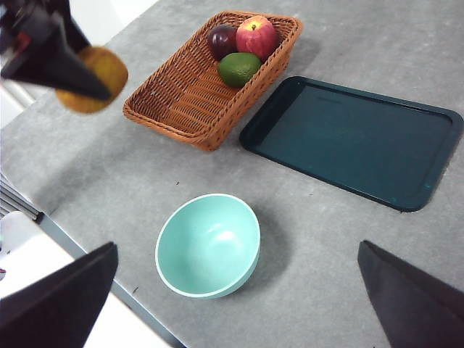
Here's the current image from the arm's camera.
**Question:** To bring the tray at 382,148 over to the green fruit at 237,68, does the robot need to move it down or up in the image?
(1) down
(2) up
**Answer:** 2

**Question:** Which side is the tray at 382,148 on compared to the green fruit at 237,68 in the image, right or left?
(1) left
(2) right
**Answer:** 2

